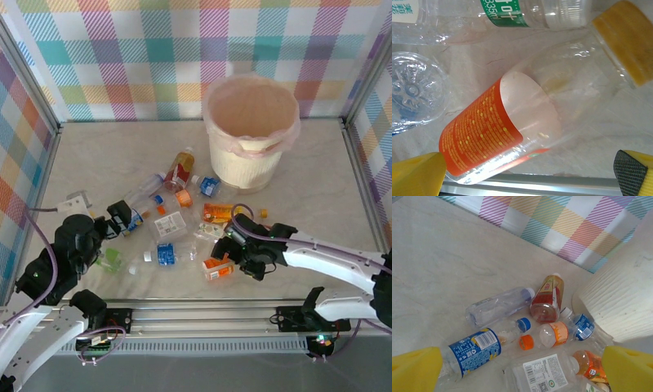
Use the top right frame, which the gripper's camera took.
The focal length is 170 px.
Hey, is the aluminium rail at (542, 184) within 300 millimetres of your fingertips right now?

yes

